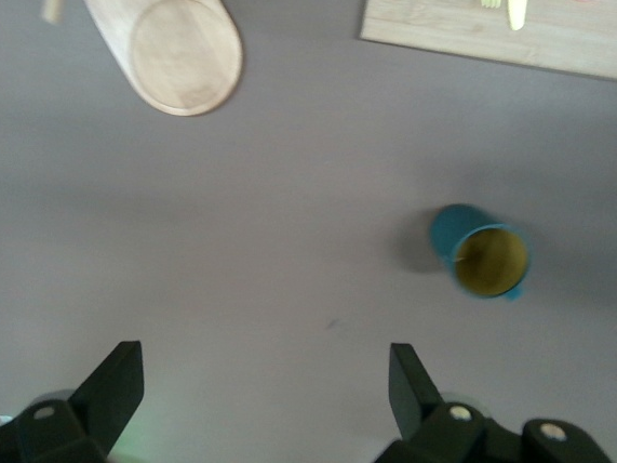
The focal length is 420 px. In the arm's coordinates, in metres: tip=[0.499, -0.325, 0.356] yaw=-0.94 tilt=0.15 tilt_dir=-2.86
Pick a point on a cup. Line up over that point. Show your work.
Cup: at (474, 252)
Going straight down, the gripper lands at: (298, 191)
Offset right in the picture ≈ 0.219 m
Offset up in the picture ≈ -0.077 m
Picture right, in the arm's axes = (cos(yaw), sin(yaw)) = (cos(-0.94), sin(-0.94)) = (0.590, -0.808)
Picture up, in the arm's axes = (-sin(yaw), cos(yaw)) = (0.808, 0.590)
Move = offset right × picture right + offset up × picture up = 0.219 × (0.590, -0.808) + (-0.077) × (0.808, 0.590) = (0.067, -0.222) m
Goal = tip + move = (0.499, -0.325) + (0.067, -0.222) = (0.566, -0.547) m
Length of the move = √(0.067² + (-0.222)²) = 0.232 m
Lined up before moving (within 0.02 m)? 0.232 ≥ 0.02, so no
